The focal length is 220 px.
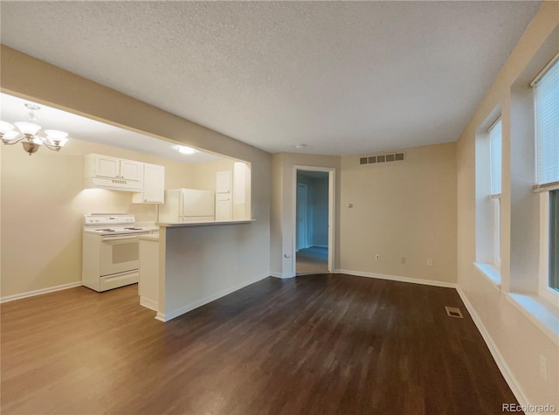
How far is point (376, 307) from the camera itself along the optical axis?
2.95 meters

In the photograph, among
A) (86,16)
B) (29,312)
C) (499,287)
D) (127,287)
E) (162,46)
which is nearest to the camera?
(86,16)

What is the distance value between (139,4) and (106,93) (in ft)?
3.90

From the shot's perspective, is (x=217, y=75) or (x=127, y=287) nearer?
(x=217, y=75)

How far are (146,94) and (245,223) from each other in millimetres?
2278

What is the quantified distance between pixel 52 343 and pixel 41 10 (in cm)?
270

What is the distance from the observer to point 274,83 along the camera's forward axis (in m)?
1.99

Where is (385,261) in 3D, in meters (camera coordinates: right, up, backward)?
(2.02, -1.03, -4.22)

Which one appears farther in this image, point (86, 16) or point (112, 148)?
point (112, 148)

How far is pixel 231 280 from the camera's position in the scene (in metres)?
3.55

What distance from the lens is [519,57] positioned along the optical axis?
59.4 inches

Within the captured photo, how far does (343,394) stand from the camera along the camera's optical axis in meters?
1.55

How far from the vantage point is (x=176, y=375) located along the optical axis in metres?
1.73

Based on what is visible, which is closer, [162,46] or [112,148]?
[162,46]

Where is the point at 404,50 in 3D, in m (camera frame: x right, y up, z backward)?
(0.88, 1.10, -1.55)

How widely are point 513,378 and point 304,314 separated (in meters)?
1.80

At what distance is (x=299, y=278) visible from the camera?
4.26 m

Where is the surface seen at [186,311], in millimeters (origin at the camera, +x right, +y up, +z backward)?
(-1185, -1324, -2822)

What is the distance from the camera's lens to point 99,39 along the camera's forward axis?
58.6 inches

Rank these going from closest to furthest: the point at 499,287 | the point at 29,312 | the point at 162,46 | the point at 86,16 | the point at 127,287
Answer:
the point at 86,16
the point at 162,46
the point at 499,287
the point at 29,312
the point at 127,287

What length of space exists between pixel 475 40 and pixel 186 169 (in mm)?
5535

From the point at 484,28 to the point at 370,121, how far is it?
1.46 metres

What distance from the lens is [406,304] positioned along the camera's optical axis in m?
3.05
